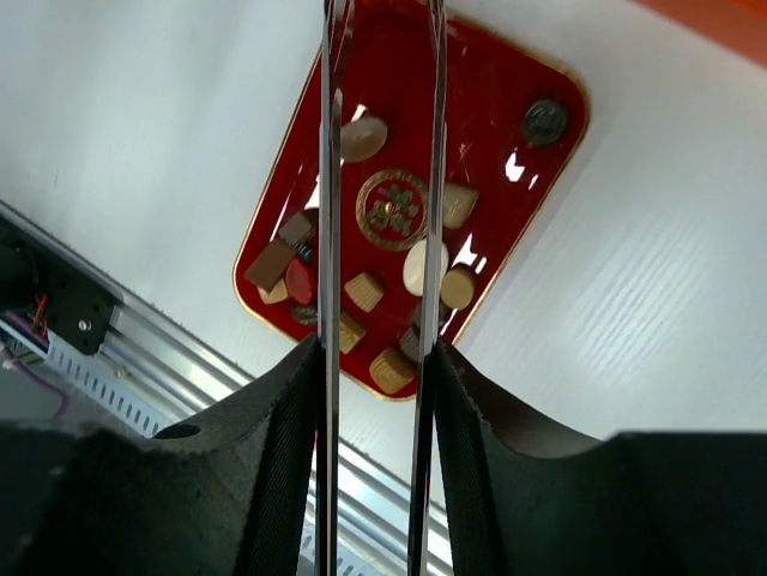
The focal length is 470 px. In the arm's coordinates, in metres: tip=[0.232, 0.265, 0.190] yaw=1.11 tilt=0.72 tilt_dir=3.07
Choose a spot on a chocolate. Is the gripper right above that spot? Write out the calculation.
Chocolate: at (267, 269)
Spot straight below the gripper: (465, 259)
Offset right in the picture ≈ -0.136 m
Offset up in the picture ≈ -0.011 m
Picture right, in the arm's axes = (cos(yaw), sin(yaw)) = (cos(1.11), sin(1.11)) = (0.445, 0.896)
Picture up, in the arm's axes = (-sin(yaw), cos(yaw)) = (-0.896, 0.445)
Move = offset right * picture right + offset up * picture up = -0.136 * (0.445, 0.896) + (-0.011) * (-0.896, 0.445) = (-0.051, -0.127) m
New position = tip + move = (0.232, 0.265) + (-0.051, -0.127) = (0.181, 0.138) m
Length of the move = sqrt((-0.051)^2 + (-0.127)^2) = 0.137 m
Lined up (within 0.02 m)? 0.137 >= 0.02, so no
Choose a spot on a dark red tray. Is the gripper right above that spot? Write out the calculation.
Dark red tray: at (496, 78)
Spot straight below the gripper: (465, 259)
Offset right in the picture ≈ 0.014 m
Offset up in the picture ≈ 0.111 m
Picture right, in the arm's axes = (cos(yaw), sin(yaw)) = (cos(1.11), sin(1.11)) = (0.445, 0.896)
Picture up, in the arm's axes = (-sin(yaw), cos(yaw)) = (-0.896, 0.445)
Move = offset right * picture right + offset up * picture up = 0.014 * (0.445, 0.896) + 0.111 * (-0.896, 0.445) = (-0.093, 0.062) m
New position = tip + move = (0.232, 0.265) + (-0.093, 0.062) = (0.139, 0.327) m
Length of the move = sqrt((-0.093)^2 + 0.062^2) = 0.112 m
Lined up (within 0.02 m)? 0.112 >= 0.02, so no
